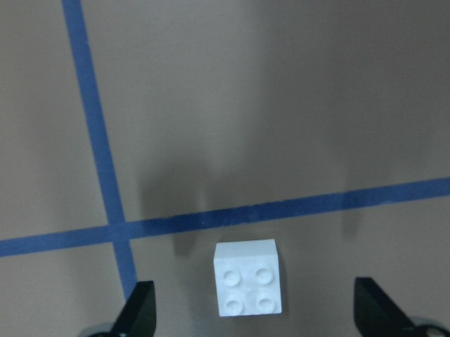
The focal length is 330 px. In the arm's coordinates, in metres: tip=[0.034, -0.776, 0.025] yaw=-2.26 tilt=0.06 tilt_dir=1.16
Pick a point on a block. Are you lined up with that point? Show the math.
Block: pixel (246, 265)
Where the gripper would land: (252, 285)
Gap right in the picture ≈ -0.003 m
Gap up in the picture ≈ 0.009 m
Picture right, in the arm's axes = (cos(yaw), sin(yaw)) = (cos(-2.26), sin(-2.26)) = (-0.636, -0.772)
Picture up, in the arm's axes = (-sin(yaw), cos(yaw)) = (0.772, -0.636)
Move = gap right * picture right + gap up * picture up = -0.003 * (-0.636, -0.772) + 0.009 * (0.772, -0.636) = (0.009, -0.003) m
Target = tip + move = (0.034, -0.776) + (0.009, -0.003) = (0.043, -0.779) m
Distance to move = sqrt(0.009^2 + (-0.003)^2) = 0.009 m
Lined up (within 0.02 m)? 0.009 < 0.02, so yes
